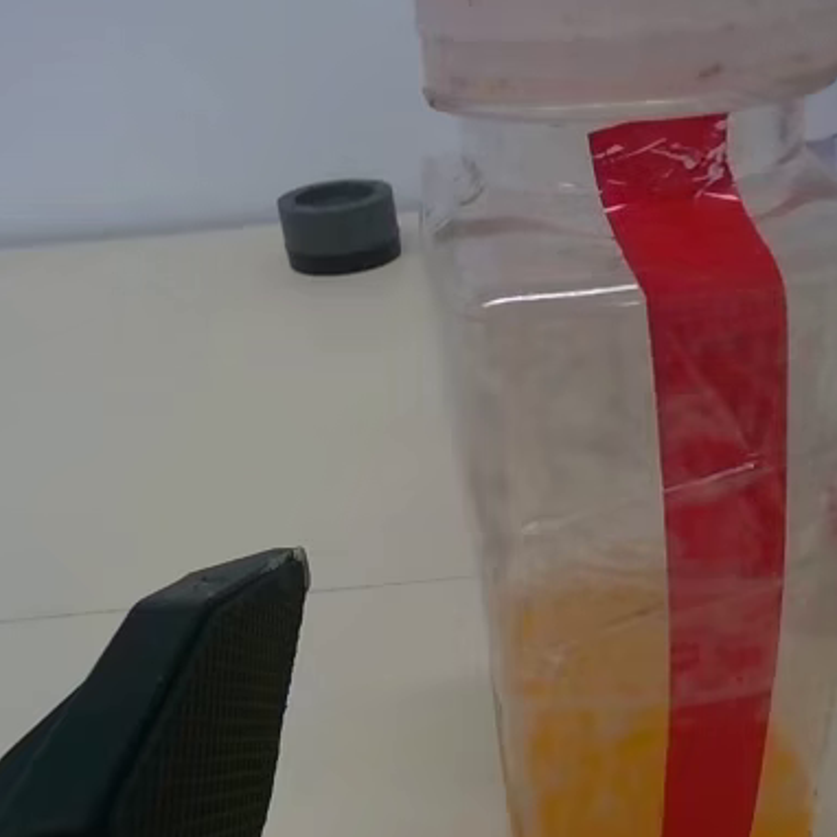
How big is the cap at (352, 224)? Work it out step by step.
Physical span ≈ 6.2 cm
Edge pixels: (282, 236), (395, 218)
Span in the image = sqrt((395 - 282)^2 + (236 - 218)^2) = 114 px
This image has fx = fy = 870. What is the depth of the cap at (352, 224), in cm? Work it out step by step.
Depth = focal length * physical span / span in the image = 870 * 6.2 / 114 = 47.3 cm
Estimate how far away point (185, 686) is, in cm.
6.8
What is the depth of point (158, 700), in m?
0.064
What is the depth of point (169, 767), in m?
0.064
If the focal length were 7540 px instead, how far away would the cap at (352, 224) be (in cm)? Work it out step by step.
Depth = focal length * physical span / span in the image = 7540 * 6.2 / 114 = 410.1 cm
